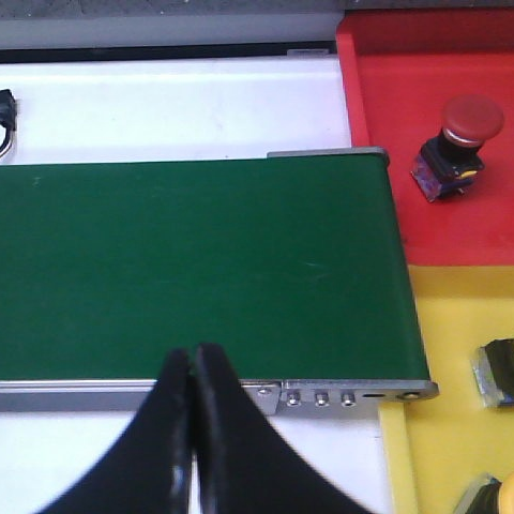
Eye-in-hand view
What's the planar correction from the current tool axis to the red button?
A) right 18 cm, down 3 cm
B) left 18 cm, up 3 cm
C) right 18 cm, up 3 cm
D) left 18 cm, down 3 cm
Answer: C
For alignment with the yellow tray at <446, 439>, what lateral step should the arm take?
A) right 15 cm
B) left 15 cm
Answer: A
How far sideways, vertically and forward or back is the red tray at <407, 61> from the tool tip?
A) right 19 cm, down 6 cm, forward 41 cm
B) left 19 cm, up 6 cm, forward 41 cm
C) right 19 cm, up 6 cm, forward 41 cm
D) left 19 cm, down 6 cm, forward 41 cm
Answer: C
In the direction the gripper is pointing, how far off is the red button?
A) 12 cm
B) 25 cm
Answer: B
